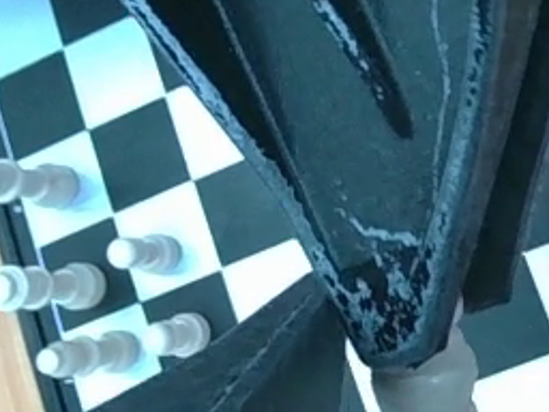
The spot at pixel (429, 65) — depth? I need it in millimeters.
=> roughly 112 millimeters
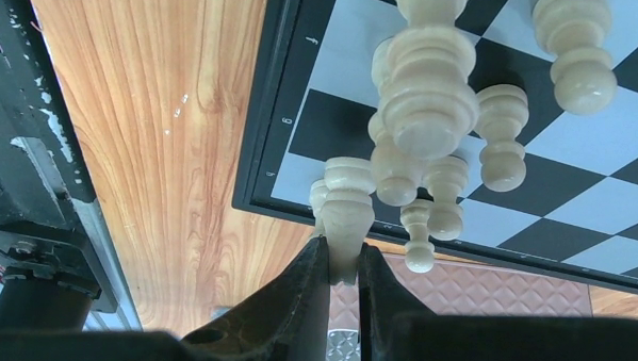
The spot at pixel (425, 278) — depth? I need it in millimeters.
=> roughly 274 millimeters
